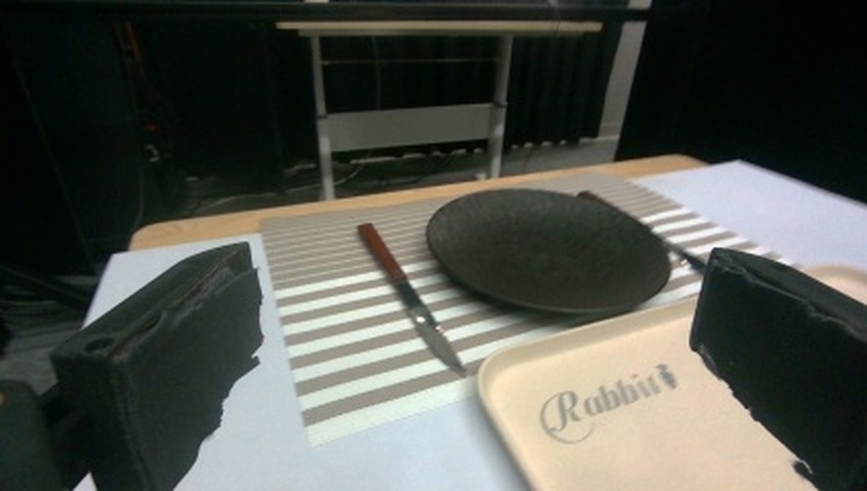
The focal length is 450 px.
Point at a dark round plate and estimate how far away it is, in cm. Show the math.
Position in the image: (542, 250)
Edges: (429, 233), (669, 268)
Span in the image = √((669 - 429)² + (268 - 233)²) = 243 px
Physical span ≈ 20.1 cm
Distance from the camera = focal length · physical span / span in the image = 450 · 20.1 / 243 = 37.2 cm
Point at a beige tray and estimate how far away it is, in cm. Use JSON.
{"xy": [616, 414], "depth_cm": 25.6}
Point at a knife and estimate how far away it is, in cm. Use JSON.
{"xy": [428, 330], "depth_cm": 31.5}
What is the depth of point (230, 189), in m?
1.860
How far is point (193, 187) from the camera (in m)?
1.977
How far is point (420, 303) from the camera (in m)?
0.338
